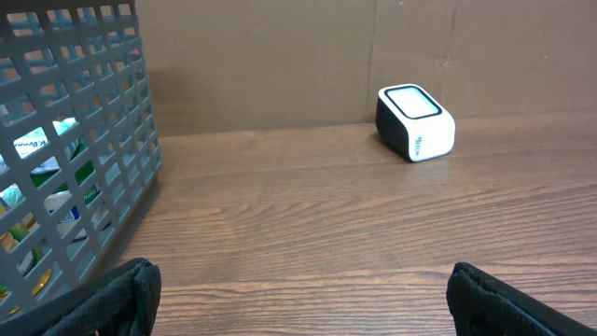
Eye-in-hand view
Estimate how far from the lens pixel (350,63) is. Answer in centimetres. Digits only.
57.1
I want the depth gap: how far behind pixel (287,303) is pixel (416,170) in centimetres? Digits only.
18.4
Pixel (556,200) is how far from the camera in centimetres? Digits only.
38.1
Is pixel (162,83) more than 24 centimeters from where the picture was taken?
Yes
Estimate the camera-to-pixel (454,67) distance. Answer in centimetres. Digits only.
57.9
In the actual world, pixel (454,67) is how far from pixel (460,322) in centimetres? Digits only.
60.1
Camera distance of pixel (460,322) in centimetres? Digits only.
8.9
